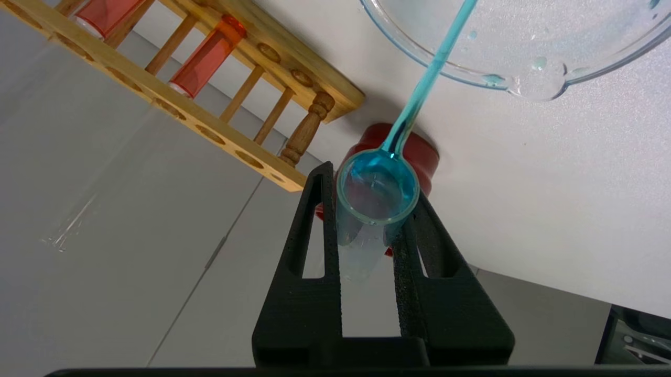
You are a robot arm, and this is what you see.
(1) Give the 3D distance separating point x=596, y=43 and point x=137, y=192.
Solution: Between point x=596, y=43 and point x=137, y=192, the distance is 41.5 centimeters.
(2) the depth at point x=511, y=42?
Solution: As far as I can tell, point x=511, y=42 is 12.4 centimeters from the camera.
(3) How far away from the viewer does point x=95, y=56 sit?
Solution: Measured from the camera, point x=95, y=56 is 18.9 centimeters away.
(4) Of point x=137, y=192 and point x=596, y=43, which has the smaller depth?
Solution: Between point x=137, y=192 and point x=596, y=43, the lens is nearest to point x=596, y=43.
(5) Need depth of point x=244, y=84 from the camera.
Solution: The range from the camera to point x=244, y=84 is 26.5 centimeters.
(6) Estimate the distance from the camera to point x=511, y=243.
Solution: Point x=511, y=243 is at a depth of 38.7 centimeters.
